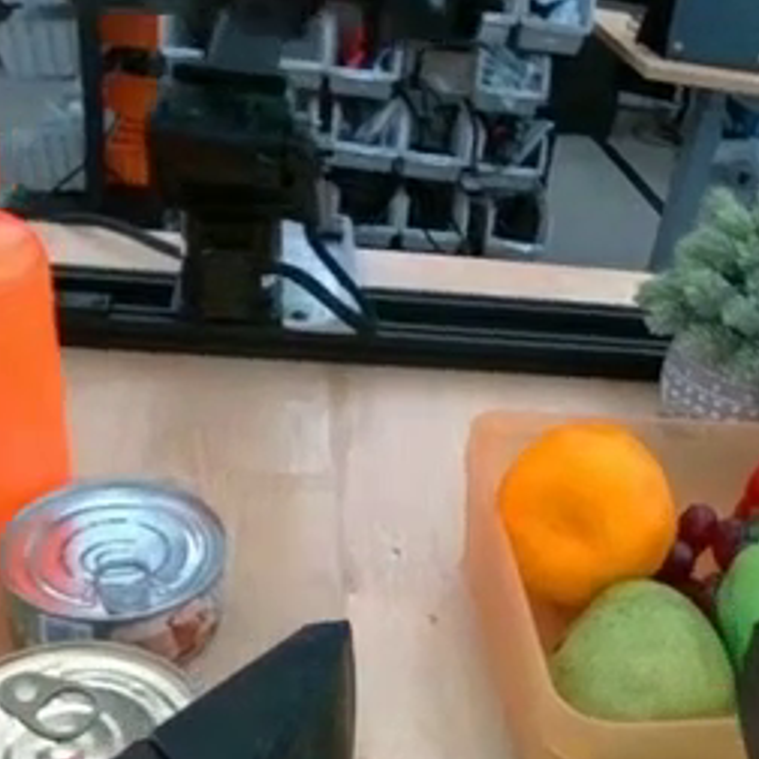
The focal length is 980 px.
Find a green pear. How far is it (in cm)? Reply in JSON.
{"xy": [643, 670], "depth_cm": 31.9}
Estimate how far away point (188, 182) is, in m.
0.52
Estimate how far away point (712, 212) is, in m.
0.54
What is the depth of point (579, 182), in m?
3.62
